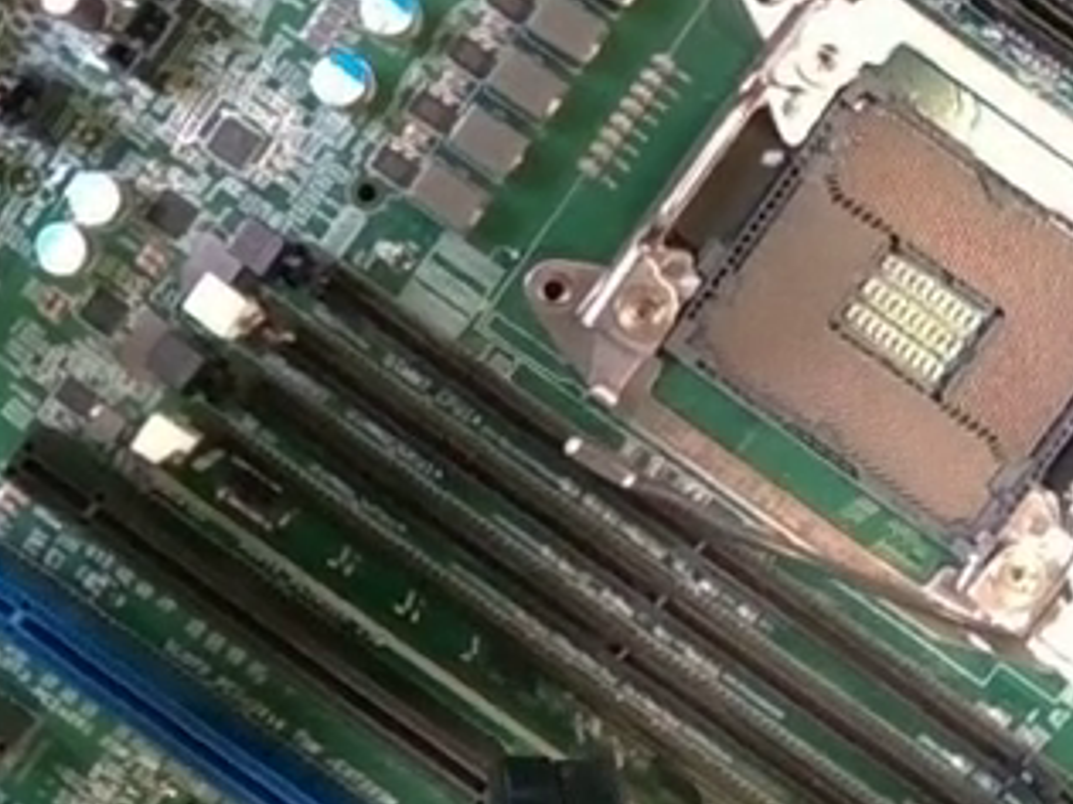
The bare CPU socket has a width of 5.8 centimeters.
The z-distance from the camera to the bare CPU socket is 20.6 centimeters.
